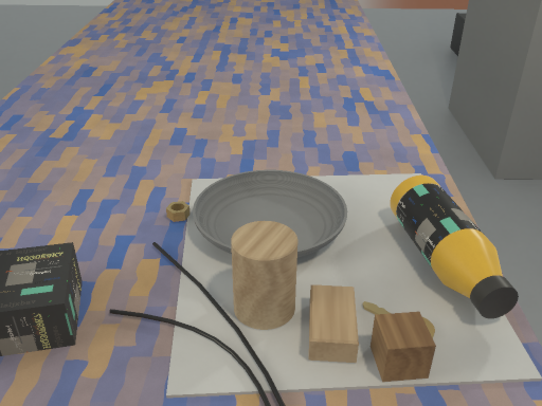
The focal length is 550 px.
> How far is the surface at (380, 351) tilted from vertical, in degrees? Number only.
0
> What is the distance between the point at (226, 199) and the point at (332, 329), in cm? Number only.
20.7
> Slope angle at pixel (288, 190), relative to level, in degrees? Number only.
32
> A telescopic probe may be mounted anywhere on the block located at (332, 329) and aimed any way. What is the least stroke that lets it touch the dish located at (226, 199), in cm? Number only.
3.8
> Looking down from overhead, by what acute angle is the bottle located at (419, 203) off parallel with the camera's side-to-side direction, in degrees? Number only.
79
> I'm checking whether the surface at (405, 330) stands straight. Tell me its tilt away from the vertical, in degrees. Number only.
90
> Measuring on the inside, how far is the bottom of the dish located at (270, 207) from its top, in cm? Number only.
1.8
